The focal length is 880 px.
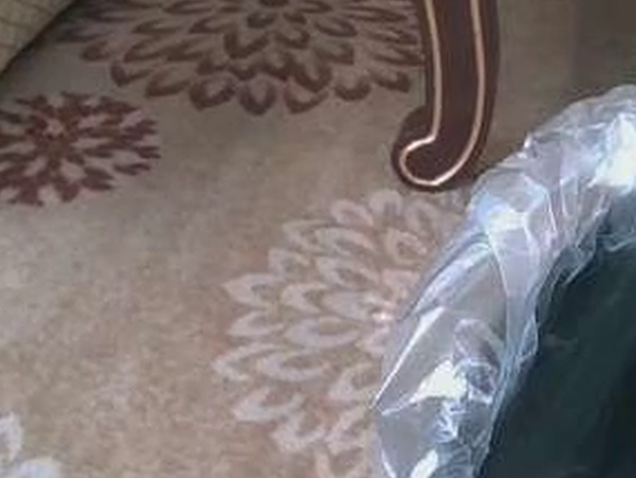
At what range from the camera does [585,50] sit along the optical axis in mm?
1166

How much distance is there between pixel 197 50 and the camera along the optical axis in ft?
3.768

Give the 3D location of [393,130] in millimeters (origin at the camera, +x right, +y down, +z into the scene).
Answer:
(87, -119, 1002)

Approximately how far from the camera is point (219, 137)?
3.250ft

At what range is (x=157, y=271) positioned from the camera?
81.2cm

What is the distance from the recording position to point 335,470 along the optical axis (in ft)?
2.077

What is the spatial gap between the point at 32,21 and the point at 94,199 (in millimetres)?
274

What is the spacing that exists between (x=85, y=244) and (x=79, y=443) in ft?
0.785

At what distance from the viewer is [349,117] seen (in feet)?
3.356

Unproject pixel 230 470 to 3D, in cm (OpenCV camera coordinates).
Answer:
(-6.3, 16.9, 63.5)

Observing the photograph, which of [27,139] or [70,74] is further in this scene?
[70,74]

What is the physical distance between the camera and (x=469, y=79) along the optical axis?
833 millimetres

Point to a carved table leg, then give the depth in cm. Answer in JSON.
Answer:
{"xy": [449, 7], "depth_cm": 79.6}

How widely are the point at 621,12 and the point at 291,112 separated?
54.2 cm

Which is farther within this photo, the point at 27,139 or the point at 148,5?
the point at 148,5

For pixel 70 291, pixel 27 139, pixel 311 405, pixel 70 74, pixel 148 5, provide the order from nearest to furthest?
pixel 311 405 → pixel 70 291 → pixel 27 139 → pixel 70 74 → pixel 148 5

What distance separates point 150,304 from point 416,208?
282 mm

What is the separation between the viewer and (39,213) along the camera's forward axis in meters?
0.878
